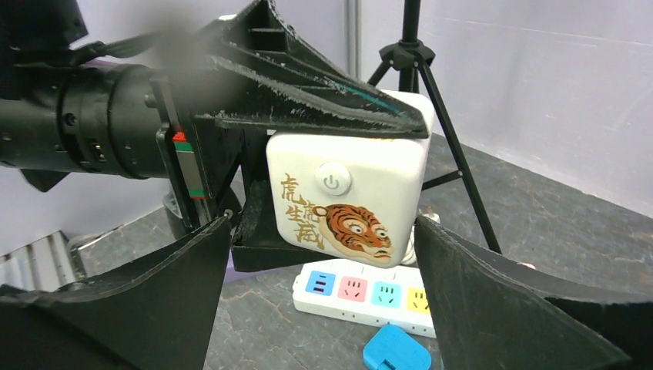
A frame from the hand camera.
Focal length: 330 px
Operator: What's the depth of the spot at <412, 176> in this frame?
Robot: About 108 mm.
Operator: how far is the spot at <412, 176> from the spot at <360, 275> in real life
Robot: About 345 mm.
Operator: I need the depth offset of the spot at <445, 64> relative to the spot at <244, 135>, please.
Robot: About 512 mm.
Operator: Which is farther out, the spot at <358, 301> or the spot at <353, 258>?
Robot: The spot at <358, 301>.
